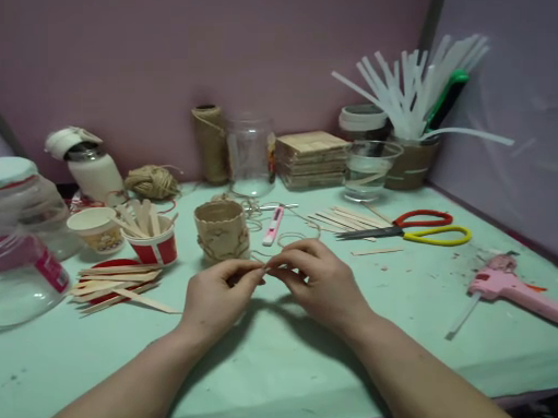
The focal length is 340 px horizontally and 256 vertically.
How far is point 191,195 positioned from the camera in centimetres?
68.6

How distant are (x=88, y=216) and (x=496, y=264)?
0.56 meters

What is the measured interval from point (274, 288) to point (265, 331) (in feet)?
0.26

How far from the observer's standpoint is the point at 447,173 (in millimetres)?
667

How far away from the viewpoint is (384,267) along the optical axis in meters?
0.49

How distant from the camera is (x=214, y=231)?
0.42 metres

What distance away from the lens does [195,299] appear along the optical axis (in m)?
0.33

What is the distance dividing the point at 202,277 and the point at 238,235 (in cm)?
11.4

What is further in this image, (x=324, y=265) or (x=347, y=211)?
(x=347, y=211)

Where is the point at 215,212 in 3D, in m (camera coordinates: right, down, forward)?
(-0.088, 0.006, 0.469)

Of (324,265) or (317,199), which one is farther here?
(317,199)

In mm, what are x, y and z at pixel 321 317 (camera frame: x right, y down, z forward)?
(42, 142, 330)

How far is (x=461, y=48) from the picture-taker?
580mm

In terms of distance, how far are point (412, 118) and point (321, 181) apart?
0.665ft

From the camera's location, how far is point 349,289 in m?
0.33

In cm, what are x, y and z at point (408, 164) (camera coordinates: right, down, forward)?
(22.9, -10.1, 66.8)

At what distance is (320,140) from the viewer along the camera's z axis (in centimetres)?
68.0

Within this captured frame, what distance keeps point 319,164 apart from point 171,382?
53.7cm

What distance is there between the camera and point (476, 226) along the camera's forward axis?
573 millimetres

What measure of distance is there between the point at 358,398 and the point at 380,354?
68mm
